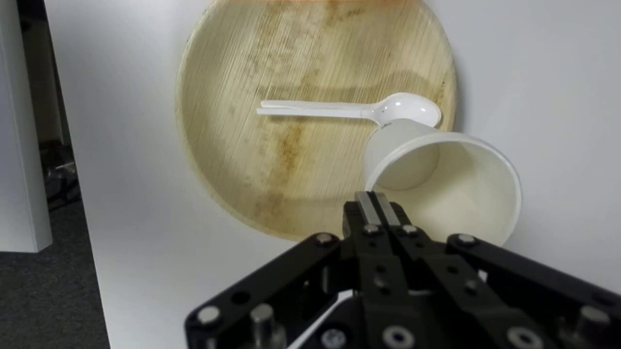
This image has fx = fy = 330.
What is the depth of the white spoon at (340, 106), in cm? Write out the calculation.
Actual size ~ 16.2 cm
Edge pixels: (261, 104), (440, 110)
Apparent size = sqrt((440 - 261)**2 + (110 - 104)**2) = 179 px
Depth = focal length * actual size / apparent size = 330 * 16.2 / 179 = 29.9 cm
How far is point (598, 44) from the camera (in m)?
0.323
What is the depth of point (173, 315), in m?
0.413
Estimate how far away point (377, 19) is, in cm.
28.2
